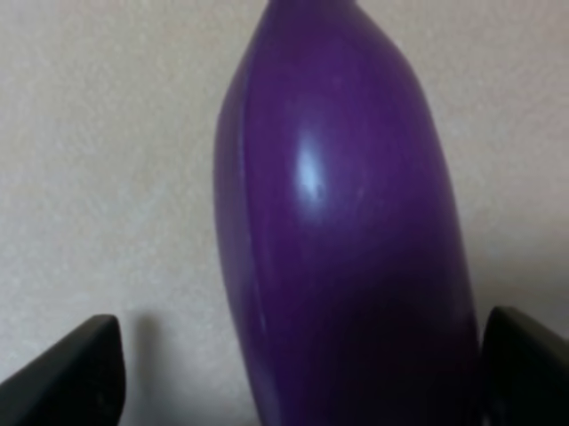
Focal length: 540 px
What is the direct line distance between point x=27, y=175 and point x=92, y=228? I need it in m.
around 0.018 meters

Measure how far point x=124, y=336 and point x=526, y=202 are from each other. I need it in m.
around 0.100 meters

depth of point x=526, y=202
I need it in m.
around 0.132 meters

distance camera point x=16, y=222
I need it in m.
around 0.117 meters

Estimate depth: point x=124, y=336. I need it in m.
around 0.122 meters

